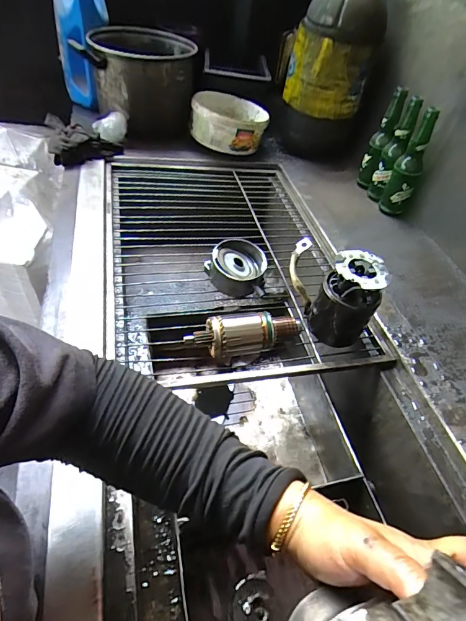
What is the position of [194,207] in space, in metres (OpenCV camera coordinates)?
(-0.083, -0.221, 0.807)

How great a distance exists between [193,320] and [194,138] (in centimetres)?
56.5

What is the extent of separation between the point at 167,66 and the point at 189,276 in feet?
1.60

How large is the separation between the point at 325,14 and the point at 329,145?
0.29 m

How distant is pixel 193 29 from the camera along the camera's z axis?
1085mm

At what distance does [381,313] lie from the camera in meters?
0.63

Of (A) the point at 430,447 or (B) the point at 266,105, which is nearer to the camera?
(A) the point at 430,447

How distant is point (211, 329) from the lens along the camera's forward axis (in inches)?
20.87

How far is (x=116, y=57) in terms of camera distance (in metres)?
0.79

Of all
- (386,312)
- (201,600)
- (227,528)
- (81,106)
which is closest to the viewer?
(227,528)

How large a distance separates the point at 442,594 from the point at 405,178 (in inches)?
31.19

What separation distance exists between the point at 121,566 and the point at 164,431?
0.20 m

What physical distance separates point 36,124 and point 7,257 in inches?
28.39

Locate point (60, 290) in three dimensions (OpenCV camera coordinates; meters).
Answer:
(-0.262, -0.031, 0.568)

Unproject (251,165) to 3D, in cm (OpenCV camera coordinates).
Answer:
(4.8, -37.0, 95.7)

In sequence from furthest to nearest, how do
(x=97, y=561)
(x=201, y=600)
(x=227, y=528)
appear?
(x=201, y=600) > (x=97, y=561) > (x=227, y=528)

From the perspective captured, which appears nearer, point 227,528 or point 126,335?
point 227,528

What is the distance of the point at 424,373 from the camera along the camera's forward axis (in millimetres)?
558

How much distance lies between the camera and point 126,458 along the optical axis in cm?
26.8

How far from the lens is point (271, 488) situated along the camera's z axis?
10.40 inches

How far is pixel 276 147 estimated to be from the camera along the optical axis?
39.96 inches

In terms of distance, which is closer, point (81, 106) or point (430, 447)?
point (430, 447)

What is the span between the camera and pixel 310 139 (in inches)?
38.50
